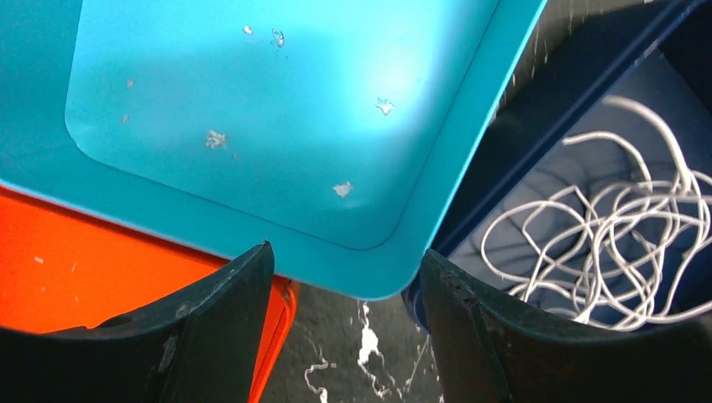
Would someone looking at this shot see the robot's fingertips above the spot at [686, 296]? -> yes
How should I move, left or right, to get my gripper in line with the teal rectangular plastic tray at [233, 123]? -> left
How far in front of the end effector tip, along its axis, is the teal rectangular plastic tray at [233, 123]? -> 0.069 meters
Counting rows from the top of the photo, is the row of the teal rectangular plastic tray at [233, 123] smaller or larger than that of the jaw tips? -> smaller
